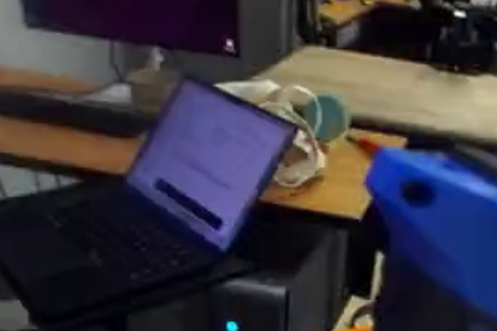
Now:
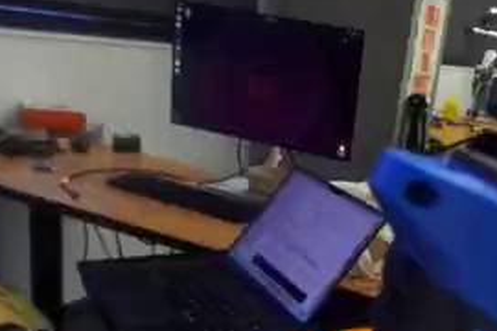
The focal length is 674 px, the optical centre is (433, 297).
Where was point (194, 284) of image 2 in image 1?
[94, 220]
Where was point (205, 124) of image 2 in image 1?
[67, 27]
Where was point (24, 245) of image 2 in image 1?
out of view
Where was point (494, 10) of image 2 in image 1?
out of view
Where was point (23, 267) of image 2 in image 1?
out of view
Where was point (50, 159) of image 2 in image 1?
out of view
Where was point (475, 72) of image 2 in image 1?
out of view
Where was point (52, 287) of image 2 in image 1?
out of view
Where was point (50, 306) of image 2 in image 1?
out of view
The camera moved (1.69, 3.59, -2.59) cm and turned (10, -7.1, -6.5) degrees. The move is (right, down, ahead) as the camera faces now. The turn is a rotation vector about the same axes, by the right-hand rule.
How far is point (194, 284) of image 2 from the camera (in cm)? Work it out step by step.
In image 1: (94, 220)
Lens distortion: small
With the camera's turn undone = (94, 220) rotated by (-10, 7.1, 6.5) degrees = (199, 308)
Parallax in y = 308 - 284 = 24 px
Pixels from centre = 308 - 297 = 11 px
Depth = (focal length * move down - pixels from centre * move ahead) / parallax = (674 * 3.59 - 11 * (-2.59)) / 24 = (2419.66 - (-28.49)) / 24 = 2448.15 / 24 = 102.0 cm
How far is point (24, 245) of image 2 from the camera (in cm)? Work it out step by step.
In image 1: out of view, so can't triangulate
Estimated depth ~ 209.4 cm
